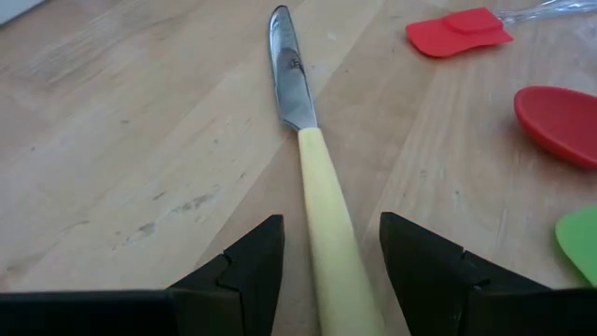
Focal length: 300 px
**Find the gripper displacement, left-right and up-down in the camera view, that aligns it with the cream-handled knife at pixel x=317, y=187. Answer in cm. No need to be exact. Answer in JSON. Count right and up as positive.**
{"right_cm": 0, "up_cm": 1}

